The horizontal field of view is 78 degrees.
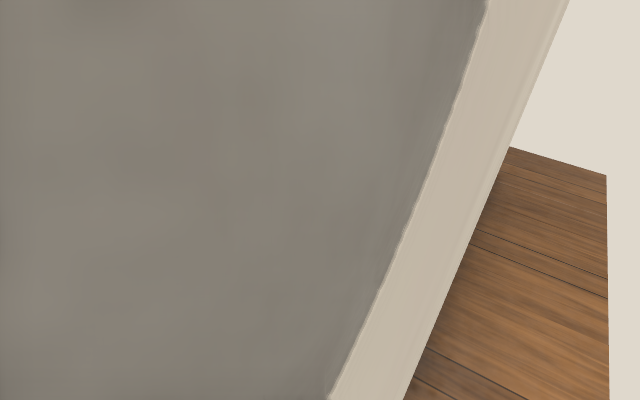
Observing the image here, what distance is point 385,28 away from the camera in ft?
0.89

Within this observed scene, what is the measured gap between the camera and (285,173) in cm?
22.1

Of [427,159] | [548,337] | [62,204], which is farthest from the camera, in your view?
[548,337]

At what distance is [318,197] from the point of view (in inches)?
10.93

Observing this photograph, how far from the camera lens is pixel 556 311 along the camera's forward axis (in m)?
1.34

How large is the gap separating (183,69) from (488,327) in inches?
53.60

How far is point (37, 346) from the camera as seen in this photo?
0.398ft

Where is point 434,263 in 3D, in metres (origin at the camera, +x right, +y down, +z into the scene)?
(0.015, 0.008, 0.052)

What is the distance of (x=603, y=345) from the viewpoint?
1.25m

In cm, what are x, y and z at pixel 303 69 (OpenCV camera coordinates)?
(-0.8, -6.6, 19.8)

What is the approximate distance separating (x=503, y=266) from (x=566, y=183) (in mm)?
822

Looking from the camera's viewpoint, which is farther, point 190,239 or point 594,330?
point 594,330

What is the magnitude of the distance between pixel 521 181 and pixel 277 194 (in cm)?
204.8

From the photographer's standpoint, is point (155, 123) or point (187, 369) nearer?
point (155, 123)

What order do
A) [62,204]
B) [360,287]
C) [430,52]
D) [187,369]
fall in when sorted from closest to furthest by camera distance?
[62,204] → [187,369] → [430,52] → [360,287]

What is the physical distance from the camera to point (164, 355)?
18.3 centimetres

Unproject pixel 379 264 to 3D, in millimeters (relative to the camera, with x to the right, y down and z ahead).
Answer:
(88, 95, 582)

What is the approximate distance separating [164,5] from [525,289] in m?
1.56

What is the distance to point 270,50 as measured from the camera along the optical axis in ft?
0.55

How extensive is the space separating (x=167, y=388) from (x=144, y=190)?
11.5cm

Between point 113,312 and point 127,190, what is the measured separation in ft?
0.16

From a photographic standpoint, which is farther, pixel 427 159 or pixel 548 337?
pixel 548 337

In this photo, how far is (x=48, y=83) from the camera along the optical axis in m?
0.10
